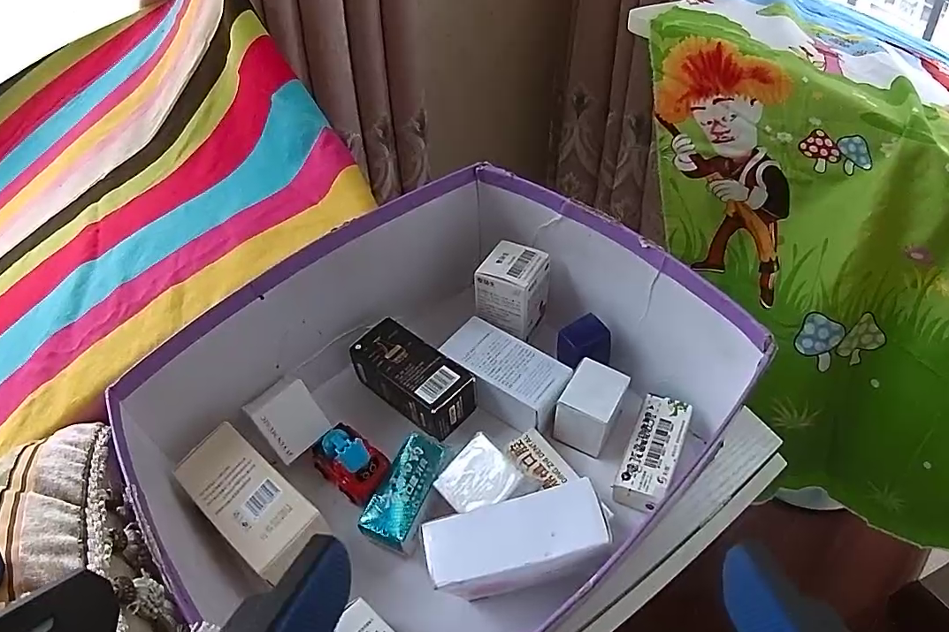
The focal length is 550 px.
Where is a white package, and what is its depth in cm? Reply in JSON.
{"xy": [508, 545], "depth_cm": 24.6}
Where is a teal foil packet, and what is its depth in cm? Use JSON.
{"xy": [394, 510], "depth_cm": 29.8}
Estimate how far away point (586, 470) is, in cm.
35.0
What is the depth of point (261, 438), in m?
0.336
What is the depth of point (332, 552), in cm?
10.2
